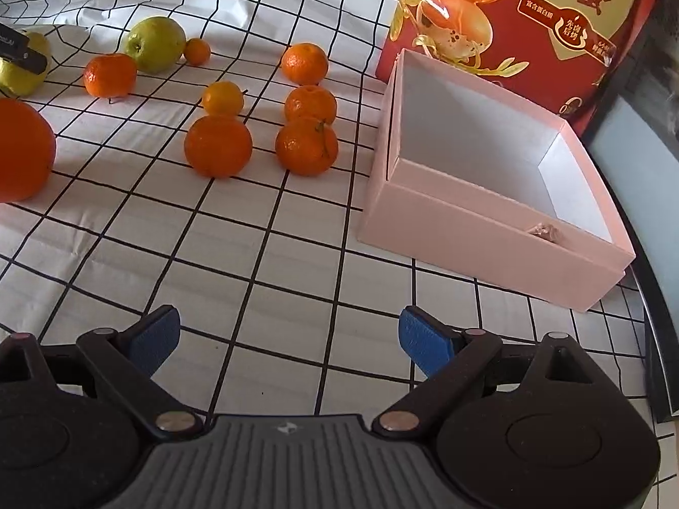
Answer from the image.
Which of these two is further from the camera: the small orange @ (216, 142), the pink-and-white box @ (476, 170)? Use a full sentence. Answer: Of the small orange @ (216, 142) and the pink-and-white box @ (476, 170), the camera is farther from the pink-and-white box.
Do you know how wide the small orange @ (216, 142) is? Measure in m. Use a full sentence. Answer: The breadth of the small orange @ (216, 142) is about 0.045 m.
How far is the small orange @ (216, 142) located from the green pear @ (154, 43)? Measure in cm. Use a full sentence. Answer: Measured in 3D, the distance from the small orange @ (216, 142) to the green pear @ (154, 43) is 15.8 cm.
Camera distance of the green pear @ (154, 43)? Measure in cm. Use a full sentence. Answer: Relative to the camera, the green pear @ (154, 43) sits at a depth of 31.0 cm.
